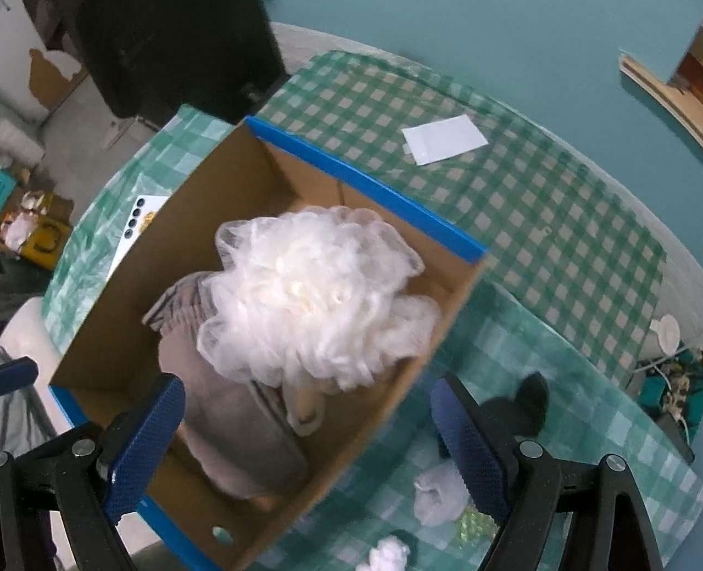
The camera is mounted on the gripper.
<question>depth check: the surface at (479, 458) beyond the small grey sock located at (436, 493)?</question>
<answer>no</answer>
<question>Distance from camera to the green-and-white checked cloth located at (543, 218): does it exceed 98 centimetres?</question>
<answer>no</answer>
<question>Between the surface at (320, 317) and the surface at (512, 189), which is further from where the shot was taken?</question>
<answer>surface at (512, 189)</answer>
